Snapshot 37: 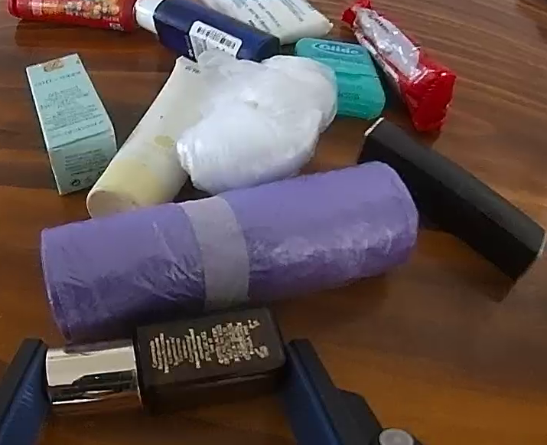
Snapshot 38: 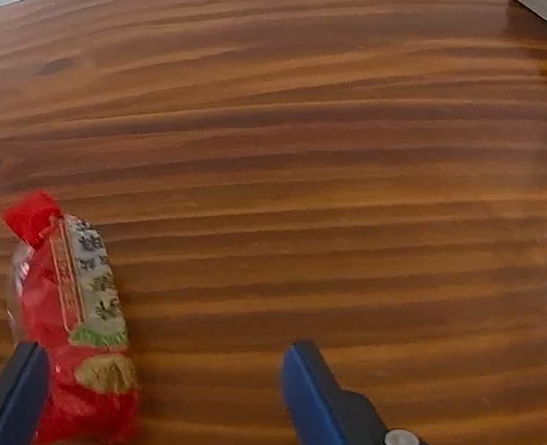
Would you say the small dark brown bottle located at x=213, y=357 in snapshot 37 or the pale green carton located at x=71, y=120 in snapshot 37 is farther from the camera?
The pale green carton
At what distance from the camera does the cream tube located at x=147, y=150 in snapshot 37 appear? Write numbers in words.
Fifteen centimetres
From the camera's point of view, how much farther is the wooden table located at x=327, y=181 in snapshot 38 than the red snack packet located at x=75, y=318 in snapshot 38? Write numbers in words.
Seven centimetres
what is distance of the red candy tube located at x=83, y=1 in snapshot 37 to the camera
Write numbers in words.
Twenty-three centimetres
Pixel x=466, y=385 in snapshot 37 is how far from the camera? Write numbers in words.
Fourteen centimetres
